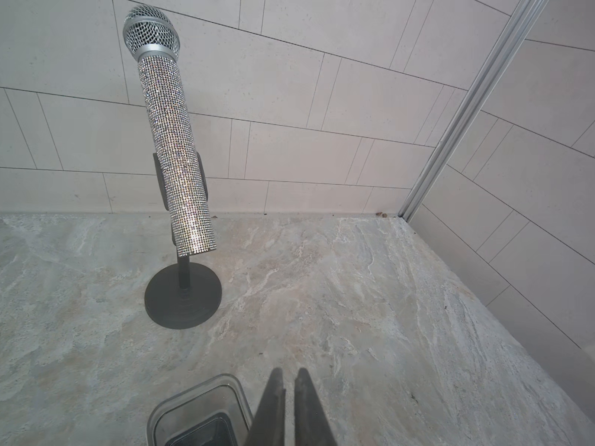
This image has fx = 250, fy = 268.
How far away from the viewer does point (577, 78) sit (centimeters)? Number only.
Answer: 46.0
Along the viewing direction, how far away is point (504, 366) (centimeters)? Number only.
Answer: 43.0
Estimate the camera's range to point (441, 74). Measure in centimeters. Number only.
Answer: 55.2
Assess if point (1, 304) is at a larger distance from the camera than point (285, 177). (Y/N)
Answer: N
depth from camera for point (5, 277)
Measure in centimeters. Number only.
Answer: 33.7
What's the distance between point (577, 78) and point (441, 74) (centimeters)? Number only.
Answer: 20.9
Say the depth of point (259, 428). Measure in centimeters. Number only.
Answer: 6.2
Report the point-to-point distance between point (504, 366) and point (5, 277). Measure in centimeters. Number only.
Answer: 79.6
